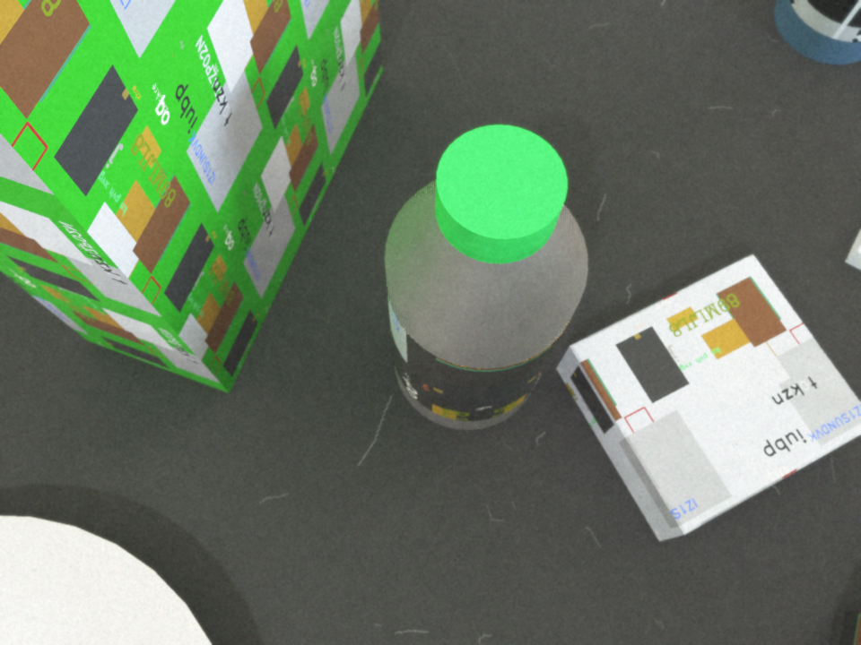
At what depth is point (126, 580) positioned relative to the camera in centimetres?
25.0

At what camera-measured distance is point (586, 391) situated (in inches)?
10.92

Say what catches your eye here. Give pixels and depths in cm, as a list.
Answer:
- box (709, 397): 26.6 cm

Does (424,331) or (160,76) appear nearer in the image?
(160,76)

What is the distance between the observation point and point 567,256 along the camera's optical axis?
0.198 meters

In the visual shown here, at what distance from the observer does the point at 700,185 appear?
0.329 meters

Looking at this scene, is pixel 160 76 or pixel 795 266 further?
pixel 795 266

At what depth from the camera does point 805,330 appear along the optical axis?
0.903 feet

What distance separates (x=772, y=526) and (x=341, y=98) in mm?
231

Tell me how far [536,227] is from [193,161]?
3.75 inches

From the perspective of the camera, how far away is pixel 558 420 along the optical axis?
0.958ft

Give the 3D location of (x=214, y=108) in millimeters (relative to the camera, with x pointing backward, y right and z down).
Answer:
(-204, -58, -57)

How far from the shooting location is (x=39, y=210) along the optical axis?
0.164m

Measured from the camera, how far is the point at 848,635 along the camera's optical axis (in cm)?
25.5

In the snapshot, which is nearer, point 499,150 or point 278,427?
point 499,150

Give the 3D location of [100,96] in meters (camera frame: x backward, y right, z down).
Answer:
(-0.155, -0.067, -0.046)

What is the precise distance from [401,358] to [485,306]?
0.066 m

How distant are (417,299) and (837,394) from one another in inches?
6.43
